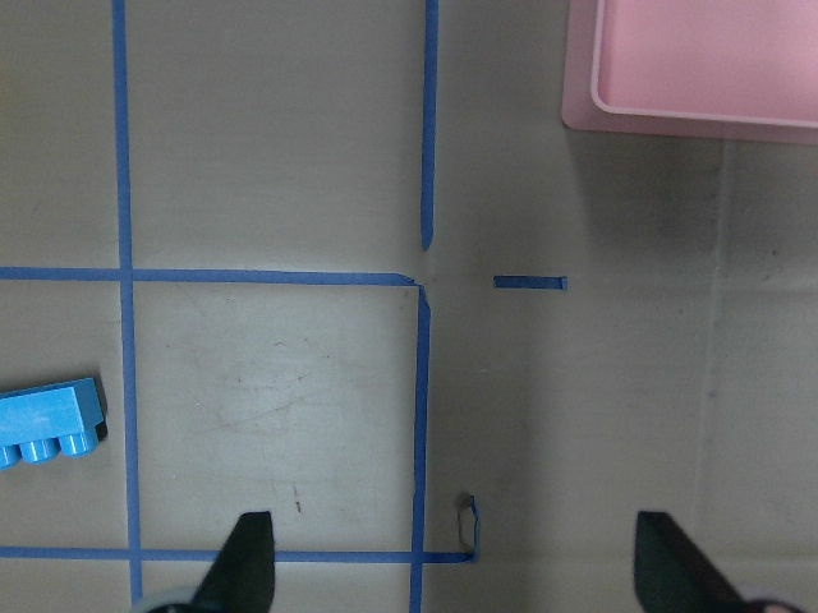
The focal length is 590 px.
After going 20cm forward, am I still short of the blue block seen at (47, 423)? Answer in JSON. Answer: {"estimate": true}
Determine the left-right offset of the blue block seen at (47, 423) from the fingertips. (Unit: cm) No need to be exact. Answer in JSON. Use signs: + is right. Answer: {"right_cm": -30}
